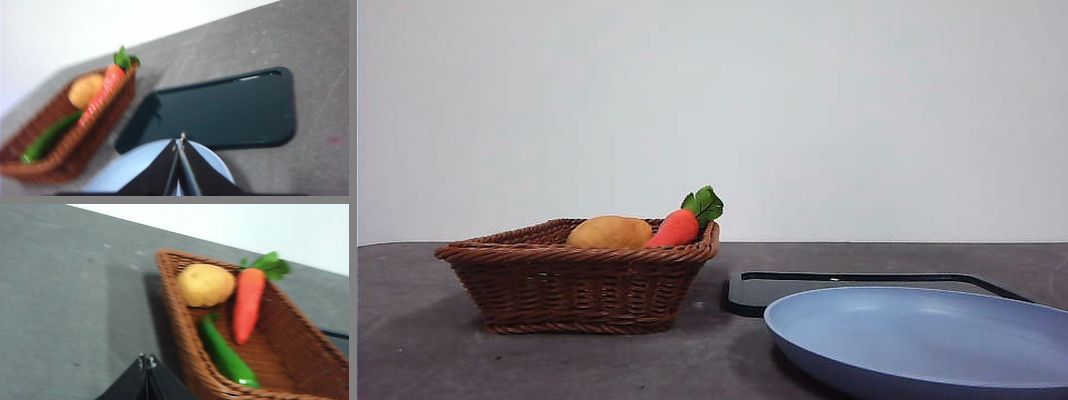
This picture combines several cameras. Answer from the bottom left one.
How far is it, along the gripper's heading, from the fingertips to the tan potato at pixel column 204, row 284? 28.8 centimetres
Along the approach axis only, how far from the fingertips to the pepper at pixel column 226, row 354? 16.6 centimetres
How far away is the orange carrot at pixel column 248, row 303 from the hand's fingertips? 32.7 centimetres
